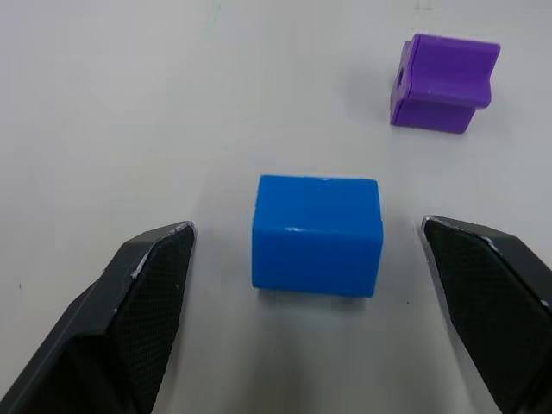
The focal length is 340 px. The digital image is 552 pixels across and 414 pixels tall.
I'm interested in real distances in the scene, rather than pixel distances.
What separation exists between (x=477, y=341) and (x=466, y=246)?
0.021 meters

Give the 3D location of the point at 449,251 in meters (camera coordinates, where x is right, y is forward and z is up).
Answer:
(0.043, 0.083, -0.012)

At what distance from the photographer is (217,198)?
0.112m

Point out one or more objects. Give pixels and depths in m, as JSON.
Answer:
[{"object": "blue block", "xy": [316, 235], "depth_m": 0.078}, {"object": "purple block", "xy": [443, 82], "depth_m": 0.114}]

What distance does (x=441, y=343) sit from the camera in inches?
3.40

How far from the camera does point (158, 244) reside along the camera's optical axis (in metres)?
0.074

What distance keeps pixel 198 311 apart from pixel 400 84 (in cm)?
10.4

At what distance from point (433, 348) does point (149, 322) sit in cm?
6.9

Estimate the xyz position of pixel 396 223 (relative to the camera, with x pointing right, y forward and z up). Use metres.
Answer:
(0.038, 0.106, -0.006)

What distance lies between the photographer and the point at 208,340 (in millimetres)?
89

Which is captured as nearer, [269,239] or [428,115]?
[269,239]

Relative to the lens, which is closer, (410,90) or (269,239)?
(269,239)

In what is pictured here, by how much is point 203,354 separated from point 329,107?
0.101m

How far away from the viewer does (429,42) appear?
0.110m

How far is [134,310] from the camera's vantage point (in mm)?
62

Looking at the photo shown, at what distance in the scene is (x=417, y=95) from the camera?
113 mm

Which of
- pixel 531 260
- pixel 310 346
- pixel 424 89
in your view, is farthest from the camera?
pixel 424 89

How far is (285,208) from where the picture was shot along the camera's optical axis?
3.17 inches
